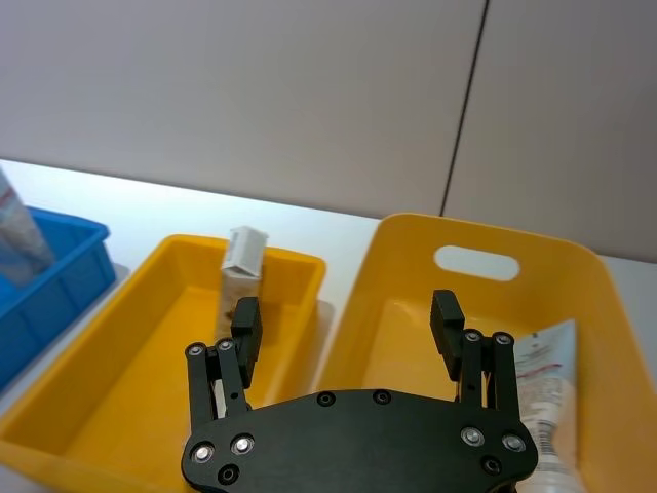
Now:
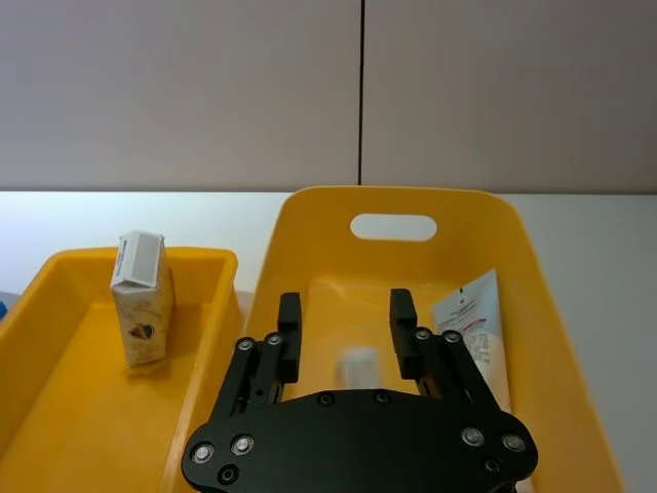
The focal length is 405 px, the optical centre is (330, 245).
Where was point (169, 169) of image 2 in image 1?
[268, 181]
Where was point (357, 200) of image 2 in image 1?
[445, 232]
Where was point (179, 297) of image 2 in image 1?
[264, 294]
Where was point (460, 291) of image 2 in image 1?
[533, 335]
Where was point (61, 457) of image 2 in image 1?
[148, 412]
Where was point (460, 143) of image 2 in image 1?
[548, 195]
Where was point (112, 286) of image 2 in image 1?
[222, 268]
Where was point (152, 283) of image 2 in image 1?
[256, 273]
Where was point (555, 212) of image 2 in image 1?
[641, 278]
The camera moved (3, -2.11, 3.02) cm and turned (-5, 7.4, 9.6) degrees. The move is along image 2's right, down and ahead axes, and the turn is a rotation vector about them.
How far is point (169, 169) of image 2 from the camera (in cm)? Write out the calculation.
Match in image 1: (268, 181)
Lens distortion: small
Corrected for the turn = (268, 181) rotated by (5, -7.4, -9.6) degrees = (198, 158)
Shift in x = 198 - 169 = 29 px
Pixels from centre = 198 - 330 = -132 px
Depth = (focal length · move right - pixels from centre · move ahead) / shift = (405 · 3 - (-132) · 3.02) / 29 = (1215 - (-398.64)) / 29 = 1613.64 / 29 = 55.6 cm
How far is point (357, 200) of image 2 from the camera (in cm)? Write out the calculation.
Match in image 1: (445, 232)
Lens distortion: small
Corrected for the turn = (445, 232) rotated by (5, -7.4, -9.6) degrees = (385, 183)
Shift in x = 385 - 357 = 28 px
Pixels from centre = 385 - 330 = 55 px
Depth = (focal length · move right - pixels from centre · move ahead) / shift = (405 · 3 - 55 · 3.02) / 28 = (1215 - 166.1) / 28 = 1048.9 / 28 = 37.5 cm
